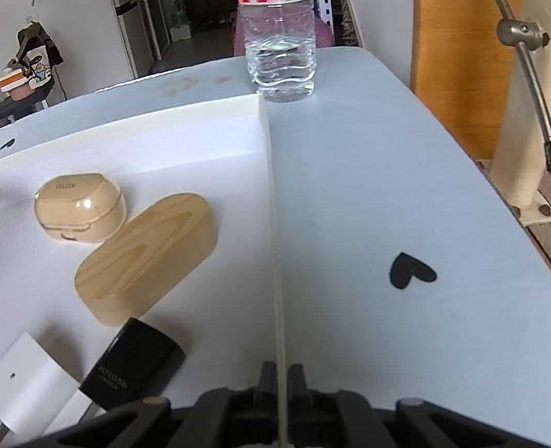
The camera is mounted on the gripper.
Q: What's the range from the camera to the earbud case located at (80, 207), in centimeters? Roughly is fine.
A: Depth: 23 cm.
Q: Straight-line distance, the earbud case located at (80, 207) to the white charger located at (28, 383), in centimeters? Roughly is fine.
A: Around 12 cm.
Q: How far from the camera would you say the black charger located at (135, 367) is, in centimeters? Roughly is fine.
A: Maybe 15 cm.
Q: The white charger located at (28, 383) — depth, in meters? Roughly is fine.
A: Roughly 0.14 m.
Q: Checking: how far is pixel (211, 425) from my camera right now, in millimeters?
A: That's 71 mm.
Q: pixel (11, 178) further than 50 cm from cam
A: No.
